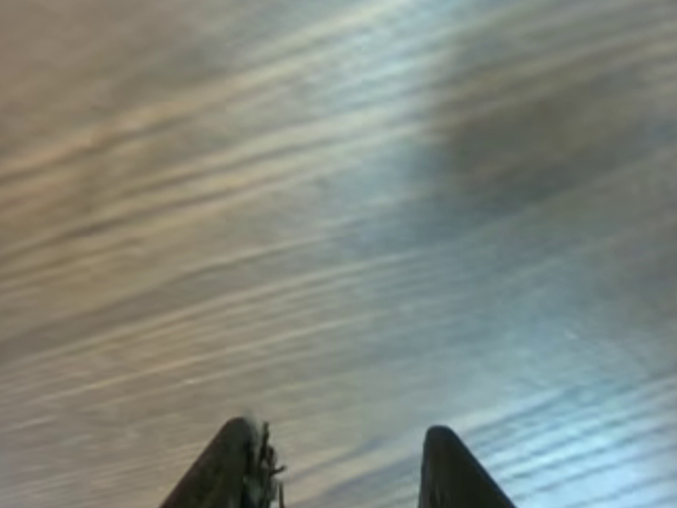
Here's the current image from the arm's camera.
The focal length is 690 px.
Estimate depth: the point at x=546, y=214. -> Approximately 24.8 cm.
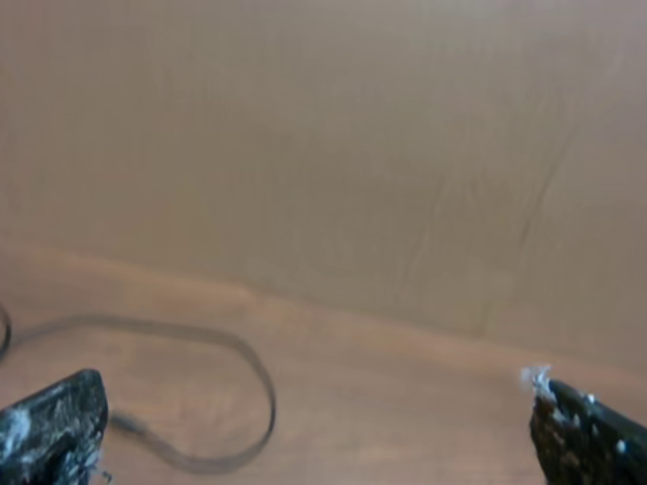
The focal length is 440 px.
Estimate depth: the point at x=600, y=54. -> Approximately 53.8 cm.
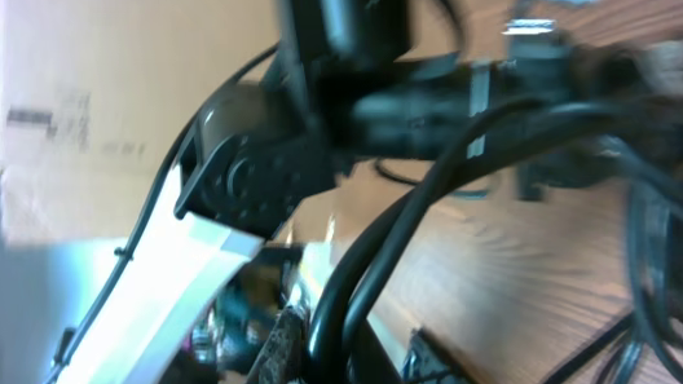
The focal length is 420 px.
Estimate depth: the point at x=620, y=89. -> Approximately 20.4 cm.
